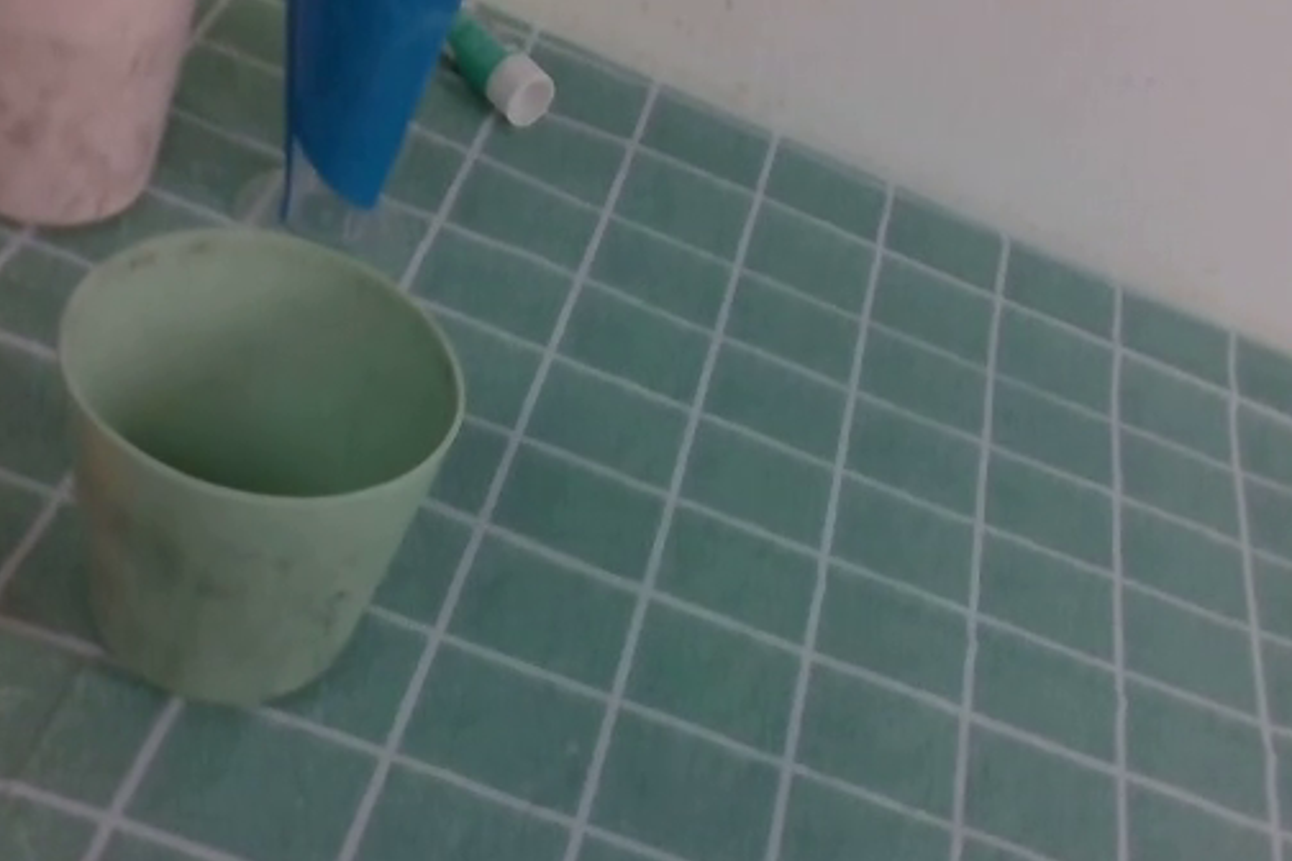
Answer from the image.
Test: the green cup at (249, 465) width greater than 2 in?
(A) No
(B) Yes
(B)
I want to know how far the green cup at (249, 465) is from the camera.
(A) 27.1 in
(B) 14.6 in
(B)
